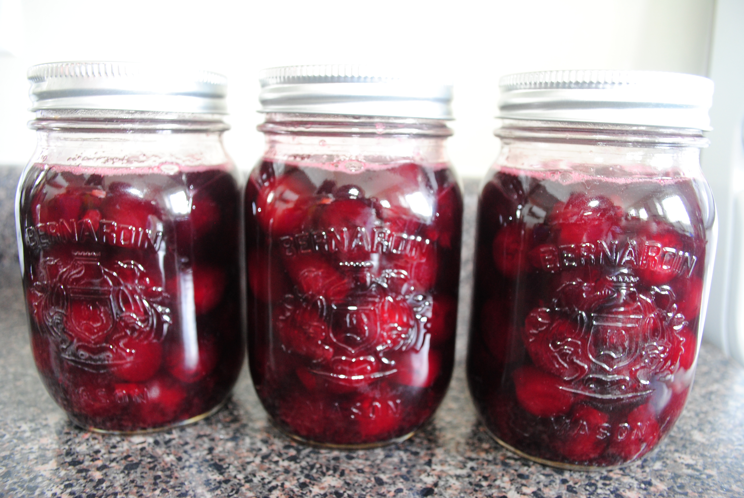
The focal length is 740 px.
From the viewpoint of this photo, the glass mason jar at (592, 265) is 246 mm away.
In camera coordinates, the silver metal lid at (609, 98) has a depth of 239 mm.
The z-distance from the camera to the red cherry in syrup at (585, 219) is 246 mm.
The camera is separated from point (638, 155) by 255 mm.
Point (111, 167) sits 263 mm from the camera.
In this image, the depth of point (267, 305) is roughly 274 mm.
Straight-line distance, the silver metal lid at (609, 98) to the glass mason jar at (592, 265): 54 mm.
